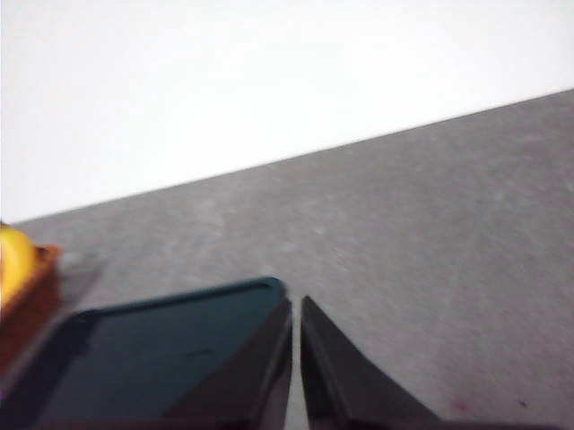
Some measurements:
Input: What is the true 3D distance from the surface at (x=533, y=280) to the surface at (x=475, y=124), in centimetres?
Output: 39.1 centimeters
Input: Give me the depth of the dark flat tray near (x=152, y=358). In centimetres, please.
Output: 37.8 centimeters
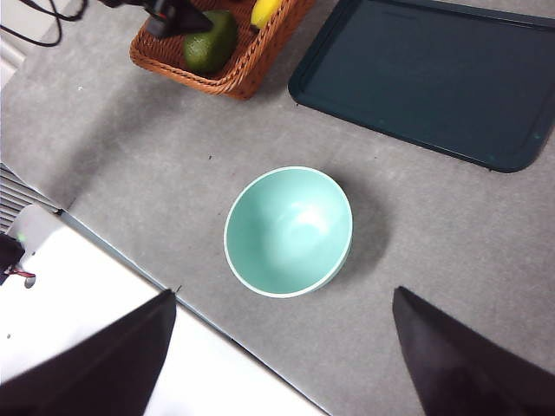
Input: What is the true 3D distance from the table near (x=156, y=156) to the surface at (x=101, y=283), in centimetres?
Output: 17.0 centimeters
Input: Give me the depth of the table near (x=156, y=156). In centimetres, please.
Output: 50.7 centimeters
